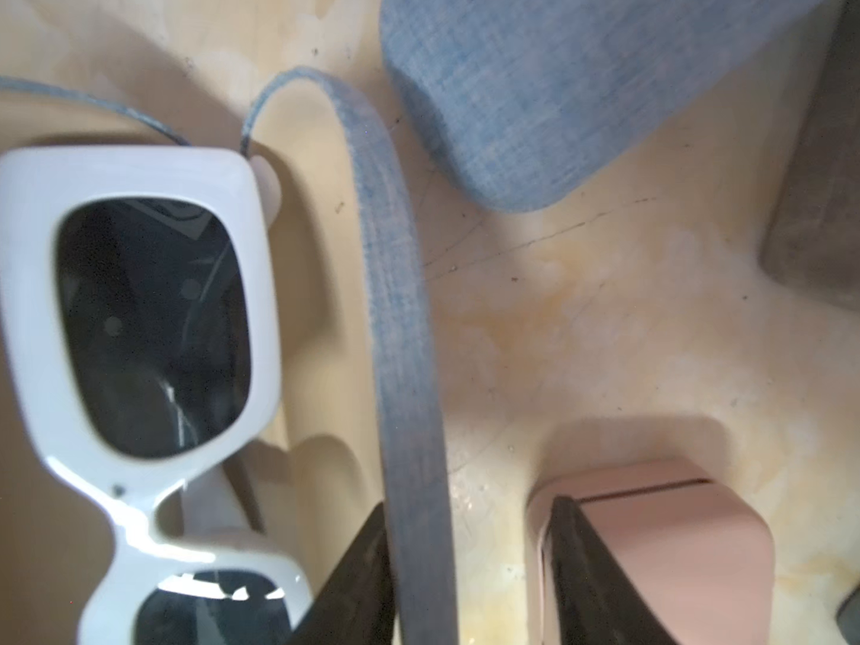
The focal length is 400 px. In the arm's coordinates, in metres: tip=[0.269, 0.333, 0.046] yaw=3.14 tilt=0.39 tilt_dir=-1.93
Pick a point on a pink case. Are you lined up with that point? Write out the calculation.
Pink case: pixel (667, 523)
Going straight down, the gripper lands at: (455, 464)
Offset right in the picture ≈ 0.058 m
Offset up in the picture ≈ -0.008 m
Picture right, in the arm's axes = (cos(yaw), sin(yaw)) = (cos(3.14), sin(3.14)) = (-1.000, 0.002)
Picture up, in the arm's axes = (-sin(yaw), cos(yaw)) = (-0.002, -1.000)
Move = offset right * picture right + offset up * picture up = 0.058 * (-1.000, 0.002) + (-0.008) * (-0.002, -1.000) = (-0.058, 0.008) m
Goal = tip + move = (0.269, 0.333) + (-0.058, 0.008) = (0.211, 0.341) m
Length of the move = sqrt((-0.058)^2 + 0.008^2) = 0.059 m
Lined up (within 0.02 m)? 0.059 >= 0.02, so no
